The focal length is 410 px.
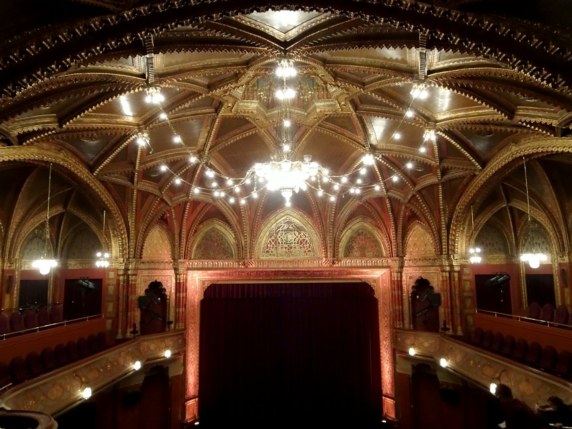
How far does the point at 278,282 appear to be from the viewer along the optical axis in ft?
54.1

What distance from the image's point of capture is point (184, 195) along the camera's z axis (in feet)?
50.0

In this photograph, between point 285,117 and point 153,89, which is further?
point 285,117

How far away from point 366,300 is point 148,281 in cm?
848

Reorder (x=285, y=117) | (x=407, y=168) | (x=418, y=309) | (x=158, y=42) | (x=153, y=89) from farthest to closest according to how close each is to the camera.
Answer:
(x=418, y=309) → (x=407, y=168) → (x=285, y=117) → (x=153, y=89) → (x=158, y=42)

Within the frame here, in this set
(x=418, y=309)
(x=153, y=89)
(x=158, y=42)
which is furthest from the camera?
(x=418, y=309)

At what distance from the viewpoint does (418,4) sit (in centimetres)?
465

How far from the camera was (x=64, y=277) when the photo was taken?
17375 millimetres

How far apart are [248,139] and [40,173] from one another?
265 inches

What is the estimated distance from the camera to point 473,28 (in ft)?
16.0

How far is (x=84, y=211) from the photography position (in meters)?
15.7

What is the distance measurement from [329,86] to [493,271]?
11.0 metres

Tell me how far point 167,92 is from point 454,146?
303 inches

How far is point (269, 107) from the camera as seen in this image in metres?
12.0

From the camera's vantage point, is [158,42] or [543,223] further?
[543,223]

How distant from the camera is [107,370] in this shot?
38.3ft

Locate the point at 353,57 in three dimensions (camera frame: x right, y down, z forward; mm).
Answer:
(1315, -3076, 8047)

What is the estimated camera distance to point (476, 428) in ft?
42.0

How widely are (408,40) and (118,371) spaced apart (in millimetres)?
11654

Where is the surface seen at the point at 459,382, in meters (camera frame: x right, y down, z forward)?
(5.74, 5.56, 13.62)

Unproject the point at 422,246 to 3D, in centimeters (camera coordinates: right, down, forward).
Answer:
(506, 117, 1524)

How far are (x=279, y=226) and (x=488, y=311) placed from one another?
8084 mm

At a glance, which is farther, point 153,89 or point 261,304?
point 261,304
